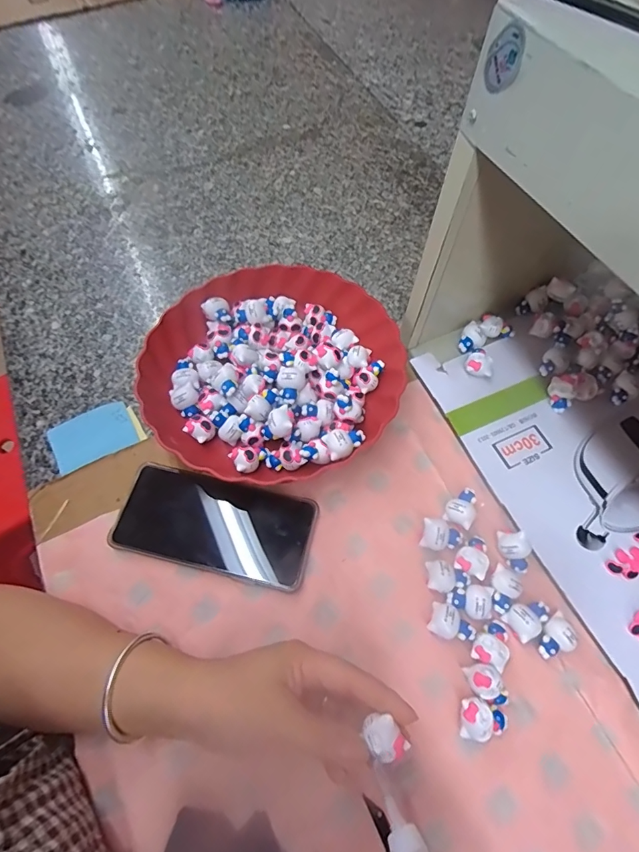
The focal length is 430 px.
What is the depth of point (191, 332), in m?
0.400
